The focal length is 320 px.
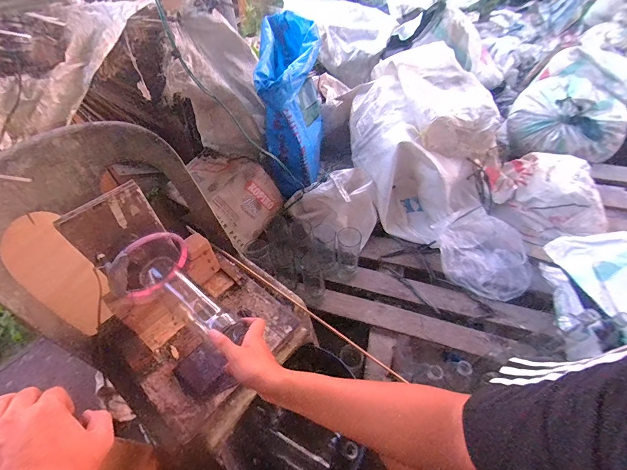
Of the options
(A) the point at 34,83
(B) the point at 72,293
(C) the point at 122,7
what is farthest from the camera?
(B) the point at 72,293

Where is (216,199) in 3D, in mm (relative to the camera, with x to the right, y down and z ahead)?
(-314, -115, 1031)

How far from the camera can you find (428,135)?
3.546 feet

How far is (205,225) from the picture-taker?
0.762 m

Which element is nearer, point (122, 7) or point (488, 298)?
point (122, 7)

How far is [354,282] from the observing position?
3.536 feet

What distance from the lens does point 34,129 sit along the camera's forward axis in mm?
640

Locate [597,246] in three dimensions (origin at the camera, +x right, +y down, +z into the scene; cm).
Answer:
(74.5, 2.9, 83.7)

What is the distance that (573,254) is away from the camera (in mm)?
896

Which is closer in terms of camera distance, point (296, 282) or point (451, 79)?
point (296, 282)

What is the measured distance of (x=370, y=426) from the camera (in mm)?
419

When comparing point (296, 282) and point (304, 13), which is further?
point (304, 13)

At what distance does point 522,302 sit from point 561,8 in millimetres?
1970

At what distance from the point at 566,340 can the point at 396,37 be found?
5.584 feet

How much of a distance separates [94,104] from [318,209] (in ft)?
2.937

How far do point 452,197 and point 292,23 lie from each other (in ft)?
2.809

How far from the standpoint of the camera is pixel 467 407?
370 millimetres

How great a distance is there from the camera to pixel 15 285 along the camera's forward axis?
1.769ft

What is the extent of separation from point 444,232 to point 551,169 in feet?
1.273

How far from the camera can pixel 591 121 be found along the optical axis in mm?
1246

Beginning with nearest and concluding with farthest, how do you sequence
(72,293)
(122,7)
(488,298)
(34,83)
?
1. (34,83)
2. (122,7)
3. (72,293)
4. (488,298)

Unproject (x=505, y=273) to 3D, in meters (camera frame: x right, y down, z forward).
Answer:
(0.624, 0.125, 1.040)

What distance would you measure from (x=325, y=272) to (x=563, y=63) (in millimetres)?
1459
